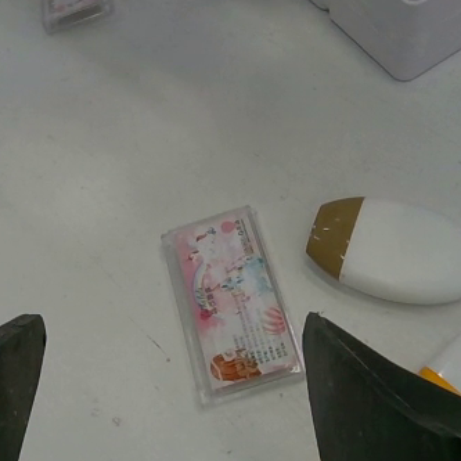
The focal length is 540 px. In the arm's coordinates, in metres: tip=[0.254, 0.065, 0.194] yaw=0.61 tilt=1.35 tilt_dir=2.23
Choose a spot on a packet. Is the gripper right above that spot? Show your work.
Packet: pixel (230, 301)
Going straight down, the gripper lands at: (255, 437)
Error right in the image ≈ -0.010 m
Error up in the image ≈ 0.078 m
Image right, in the arm's axes = (cos(yaw), sin(yaw)) = (cos(0.61), sin(0.61)) = (0.820, 0.573)
Image up, in the arm's axes = (-sin(yaw), cos(yaw)) = (-0.573, 0.820)
Move = error right × image right + error up × image up = -0.010 × (0.820, 0.573) + 0.078 × (-0.573, 0.820) = (-0.053, 0.058) m
New position = tip + move = (0.254, 0.065) + (-0.053, 0.058) = (0.201, 0.123) m
Distance to move = √((-0.053)² + 0.058²) = 0.079 m
Lined up (within 0.02 m)? 0.079 ≥ 0.02, so no
